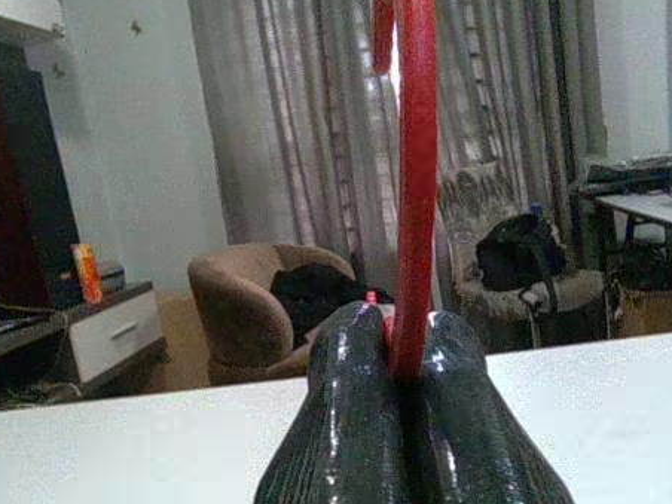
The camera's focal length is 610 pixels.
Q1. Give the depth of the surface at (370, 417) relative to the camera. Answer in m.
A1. 0.070m

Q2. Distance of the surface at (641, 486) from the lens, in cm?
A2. 34.4cm

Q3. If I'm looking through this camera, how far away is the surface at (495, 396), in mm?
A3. 75mm

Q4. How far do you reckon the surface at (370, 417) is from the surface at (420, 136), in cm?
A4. 3.2cm

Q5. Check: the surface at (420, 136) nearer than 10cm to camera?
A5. Yep

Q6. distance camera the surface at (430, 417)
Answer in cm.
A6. 7.1cm

